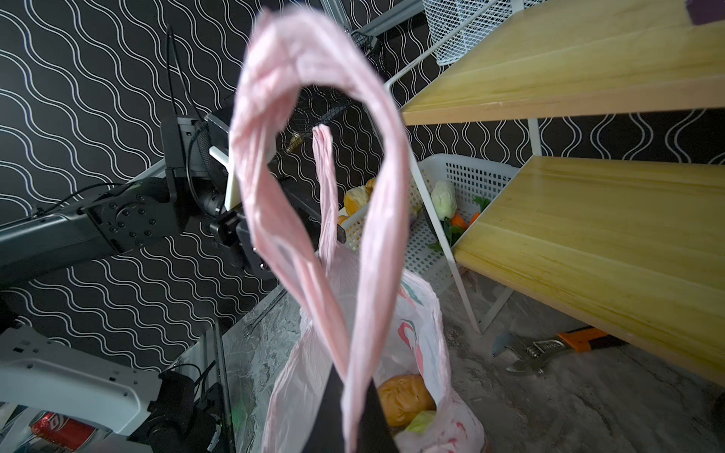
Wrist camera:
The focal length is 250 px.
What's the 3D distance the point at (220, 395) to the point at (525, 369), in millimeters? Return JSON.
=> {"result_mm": 549}
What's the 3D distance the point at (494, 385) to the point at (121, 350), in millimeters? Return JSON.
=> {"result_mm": 798}
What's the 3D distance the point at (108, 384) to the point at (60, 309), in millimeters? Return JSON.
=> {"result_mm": 337}
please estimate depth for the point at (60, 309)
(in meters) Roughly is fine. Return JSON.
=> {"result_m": 0.53}
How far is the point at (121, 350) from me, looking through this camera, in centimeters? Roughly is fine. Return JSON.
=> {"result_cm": 61}
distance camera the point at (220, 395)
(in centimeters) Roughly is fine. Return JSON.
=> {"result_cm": 52}
